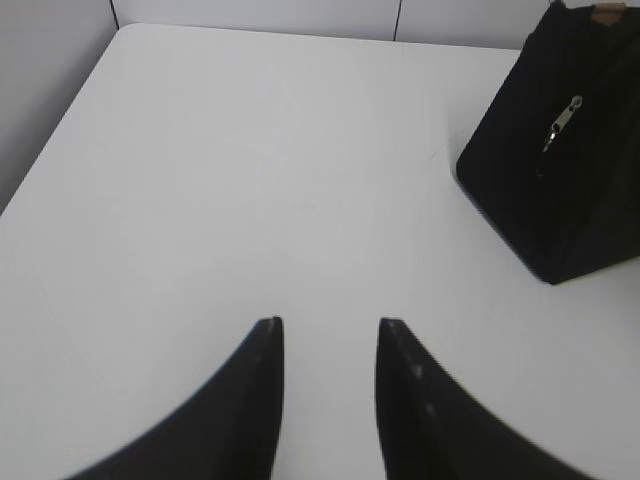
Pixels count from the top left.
foreground pick, the point at <261, 208> vs the bag at <560, 180> - The bag at <560, 180>.
foreground pick, the point at <45, 261> vs the point at <155, 117> - The point at <45, 261>.
foreground pick, the point at <106, 353> vs the point at <250, 266> - The point at <106, 353>.
foreground pick, the point at <21, 172> vs the point at <514, 411> - The point at <514, 411>.
